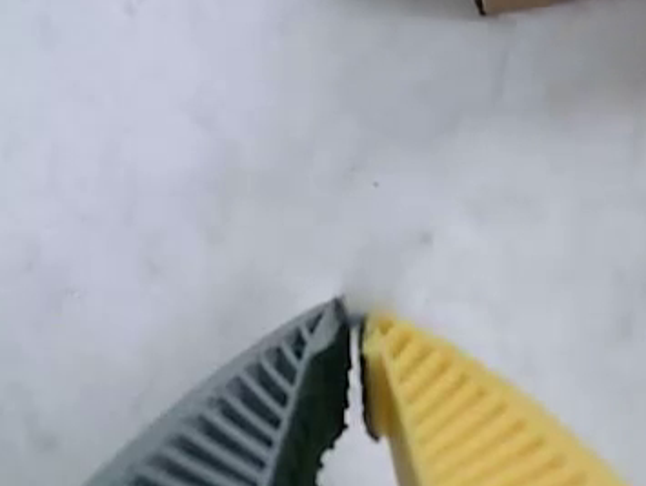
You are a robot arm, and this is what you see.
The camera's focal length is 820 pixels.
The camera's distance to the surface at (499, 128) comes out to 196mm.
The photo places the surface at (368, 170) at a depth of 203mm.
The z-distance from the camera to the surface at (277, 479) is 98mm.
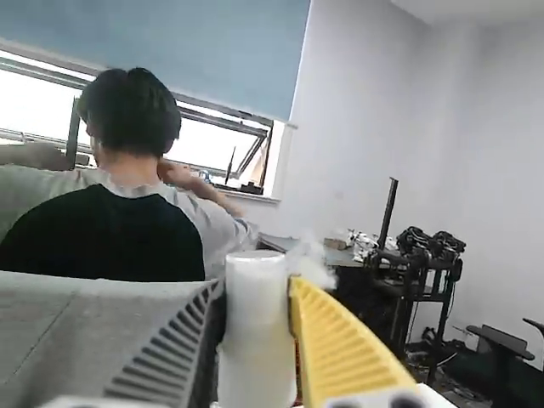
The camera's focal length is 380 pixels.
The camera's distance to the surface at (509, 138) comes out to 2643mm.
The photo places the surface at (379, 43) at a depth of 2959mm.
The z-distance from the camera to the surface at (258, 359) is 118mm.
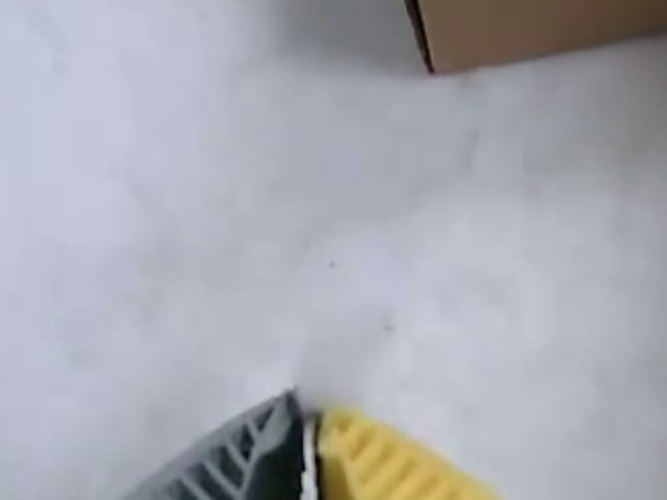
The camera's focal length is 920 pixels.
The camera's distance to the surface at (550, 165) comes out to 206mm.
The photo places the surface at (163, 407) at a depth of 204mm.
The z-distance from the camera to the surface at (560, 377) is 186mm.
